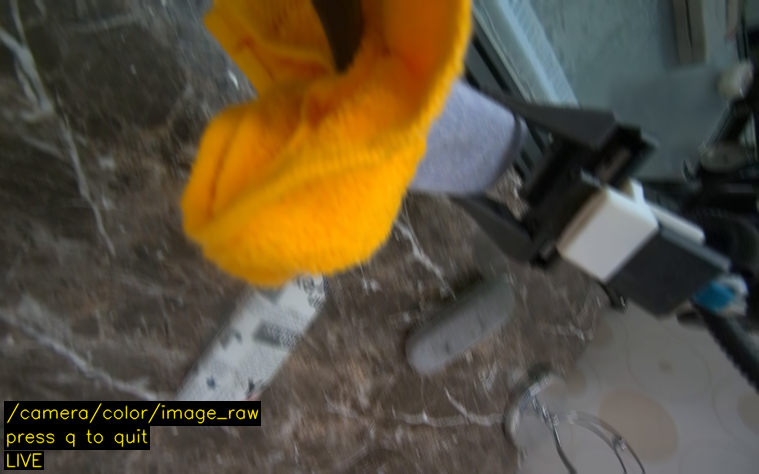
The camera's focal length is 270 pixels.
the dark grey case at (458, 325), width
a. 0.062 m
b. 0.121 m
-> a
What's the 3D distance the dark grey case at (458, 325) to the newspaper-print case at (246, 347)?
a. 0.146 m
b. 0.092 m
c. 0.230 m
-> c
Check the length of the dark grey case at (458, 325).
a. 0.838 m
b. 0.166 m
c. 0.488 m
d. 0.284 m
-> b
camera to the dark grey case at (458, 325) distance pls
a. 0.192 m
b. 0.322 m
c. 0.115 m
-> b
